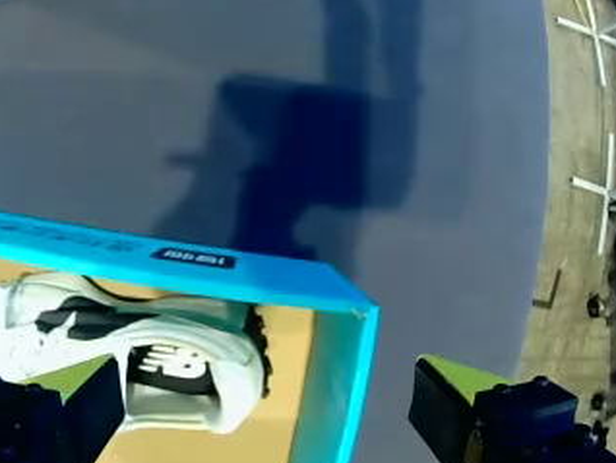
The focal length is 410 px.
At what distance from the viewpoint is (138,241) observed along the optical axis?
30.9 centimetres

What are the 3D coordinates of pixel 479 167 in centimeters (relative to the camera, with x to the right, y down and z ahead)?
(17.1, -6.1, 37.9)

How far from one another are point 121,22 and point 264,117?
169 mm

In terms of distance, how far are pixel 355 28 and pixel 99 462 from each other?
1.667 ft

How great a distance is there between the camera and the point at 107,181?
1.085 ft

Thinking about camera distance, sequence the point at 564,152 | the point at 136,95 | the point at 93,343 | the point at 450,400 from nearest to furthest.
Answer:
1. the point at 450,400
2. the point at 93,343
3. the point at 136,95
4. the point at 564,152

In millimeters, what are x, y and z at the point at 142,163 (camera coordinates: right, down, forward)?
(-144, -59, 334)

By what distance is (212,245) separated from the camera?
348mm

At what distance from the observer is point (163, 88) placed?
332 millimetres

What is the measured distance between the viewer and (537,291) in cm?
126.5

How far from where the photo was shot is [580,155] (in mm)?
1260

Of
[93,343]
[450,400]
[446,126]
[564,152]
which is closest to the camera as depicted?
[450,400]

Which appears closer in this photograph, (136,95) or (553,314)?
(136,95)

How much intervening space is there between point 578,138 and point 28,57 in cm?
160.6

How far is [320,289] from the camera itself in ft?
0.794

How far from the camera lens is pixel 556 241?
1.263m

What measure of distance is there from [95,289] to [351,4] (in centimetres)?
35.1

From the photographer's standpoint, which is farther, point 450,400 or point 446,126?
point 446,126

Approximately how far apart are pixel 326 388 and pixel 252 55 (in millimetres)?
285

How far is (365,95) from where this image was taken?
1.173 feet

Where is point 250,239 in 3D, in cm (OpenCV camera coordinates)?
(-4.9, 0.7, 35.2)

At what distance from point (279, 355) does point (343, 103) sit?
9.19 inches

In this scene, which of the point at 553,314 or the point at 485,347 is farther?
the point at 553,314
